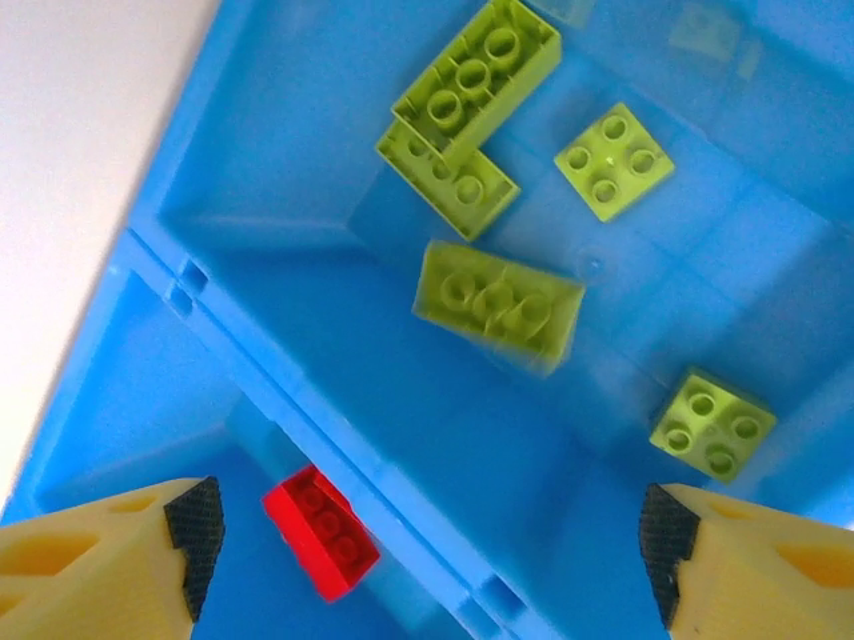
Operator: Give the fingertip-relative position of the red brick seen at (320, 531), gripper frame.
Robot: left: 5.6 centimeters, down: 14.7 centimeters, forward: 12.3 centimeters
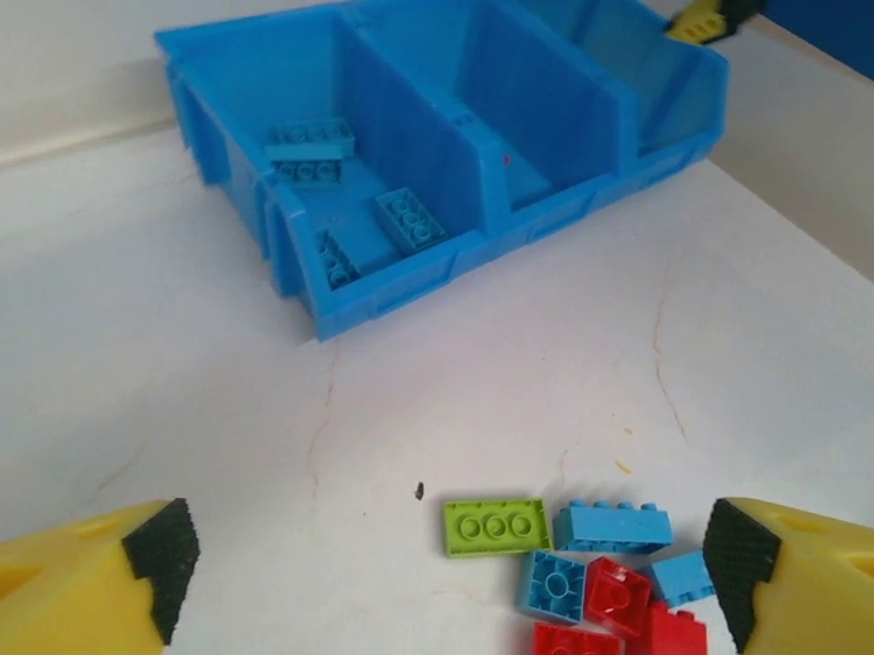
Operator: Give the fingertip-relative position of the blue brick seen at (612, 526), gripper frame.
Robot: right: 10.0 centimeters, down: 17.1 centimeters, forward: 16.5 centimeters
